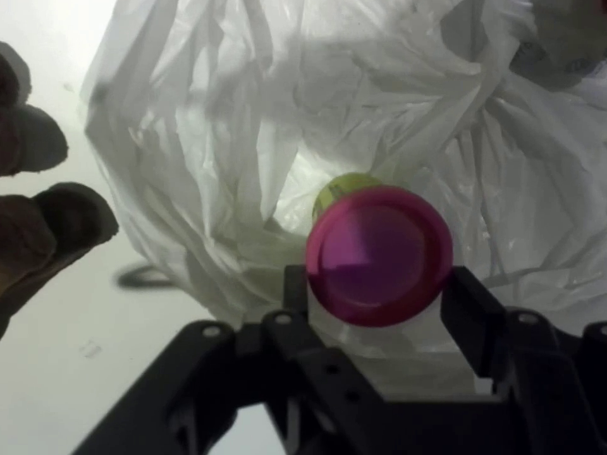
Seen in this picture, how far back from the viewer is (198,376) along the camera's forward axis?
0.100 metres

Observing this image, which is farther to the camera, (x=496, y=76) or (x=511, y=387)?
(x=496, y=76)

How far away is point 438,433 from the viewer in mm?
86

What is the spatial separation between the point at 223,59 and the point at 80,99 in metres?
0.066

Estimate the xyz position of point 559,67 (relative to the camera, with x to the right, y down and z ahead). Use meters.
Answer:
(0.107, -0.067, 0.197)

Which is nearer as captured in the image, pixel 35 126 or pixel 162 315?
pixel 35 126

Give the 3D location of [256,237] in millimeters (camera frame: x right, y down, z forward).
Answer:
(-21, 4, 203)

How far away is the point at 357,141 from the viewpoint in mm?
209

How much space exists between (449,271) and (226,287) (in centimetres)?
7.7

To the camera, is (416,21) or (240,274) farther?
(416,21)

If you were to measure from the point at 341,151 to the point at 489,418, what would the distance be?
0.140 meters

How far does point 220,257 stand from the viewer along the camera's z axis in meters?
0.158

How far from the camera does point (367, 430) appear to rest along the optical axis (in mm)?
77

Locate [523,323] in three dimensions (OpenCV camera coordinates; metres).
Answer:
(0.058, 0.025, 0.123)

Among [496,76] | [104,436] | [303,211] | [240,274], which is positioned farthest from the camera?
[303,211]

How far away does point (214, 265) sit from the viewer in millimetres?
158

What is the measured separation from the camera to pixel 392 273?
16.4cm

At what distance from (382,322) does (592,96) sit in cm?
14.0

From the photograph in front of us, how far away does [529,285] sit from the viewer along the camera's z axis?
22.4 centimetres

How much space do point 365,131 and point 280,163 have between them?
4.1 cm

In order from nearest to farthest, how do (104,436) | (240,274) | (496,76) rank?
(104,436)
(240,274)
(496,76)

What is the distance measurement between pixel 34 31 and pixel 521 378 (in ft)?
0.700

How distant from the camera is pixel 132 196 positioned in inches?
5.69
